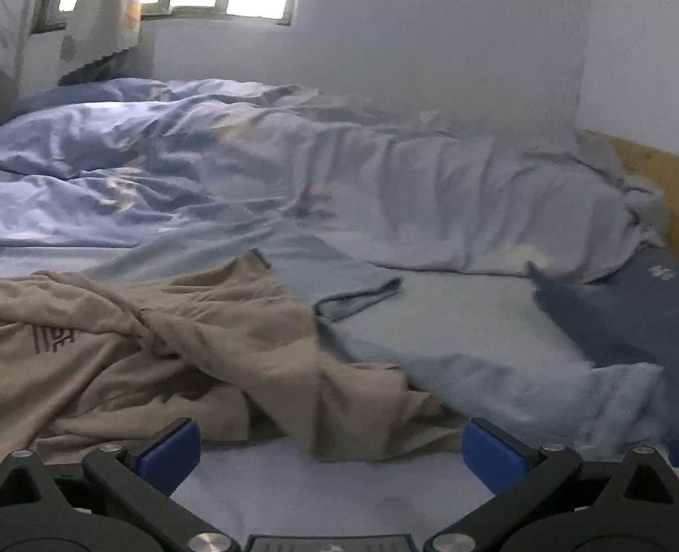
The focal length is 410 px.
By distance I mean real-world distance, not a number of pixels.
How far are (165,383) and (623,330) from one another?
57.2cm

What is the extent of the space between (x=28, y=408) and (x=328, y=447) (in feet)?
0.706

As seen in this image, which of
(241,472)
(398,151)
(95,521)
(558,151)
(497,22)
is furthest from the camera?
(497,22)

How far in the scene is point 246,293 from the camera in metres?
0.411

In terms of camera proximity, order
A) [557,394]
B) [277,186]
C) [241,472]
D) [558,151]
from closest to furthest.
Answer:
[241,472]
[557,394]
[277,186]
[558,151]

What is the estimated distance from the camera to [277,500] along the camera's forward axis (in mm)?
224

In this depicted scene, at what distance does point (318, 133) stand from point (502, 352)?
2.042 feet

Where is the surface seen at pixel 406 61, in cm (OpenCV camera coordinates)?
(22.5, -72.7, 125.1)

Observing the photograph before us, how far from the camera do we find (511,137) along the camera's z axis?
3.550ft

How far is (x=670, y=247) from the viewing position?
3.023 feet

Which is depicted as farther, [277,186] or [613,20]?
[613,20]

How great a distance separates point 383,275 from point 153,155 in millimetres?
557

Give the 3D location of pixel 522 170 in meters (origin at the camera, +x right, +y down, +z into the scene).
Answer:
(0.451, -0.272, 0.939)

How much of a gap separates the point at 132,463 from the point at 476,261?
73.0 cm

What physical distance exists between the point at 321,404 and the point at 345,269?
32.6cm

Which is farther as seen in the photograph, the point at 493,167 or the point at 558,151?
the point at 558,151

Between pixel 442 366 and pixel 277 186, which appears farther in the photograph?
pixel 277 186

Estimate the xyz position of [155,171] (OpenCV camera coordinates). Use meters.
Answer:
(-0.367, -0.219, 0.760)

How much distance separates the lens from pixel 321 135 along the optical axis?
2.866 feet

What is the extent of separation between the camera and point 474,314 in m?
0.545

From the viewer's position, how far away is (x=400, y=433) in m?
0.273

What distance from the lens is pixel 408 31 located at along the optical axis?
1212 millimetres

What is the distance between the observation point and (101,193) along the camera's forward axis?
2.206ft
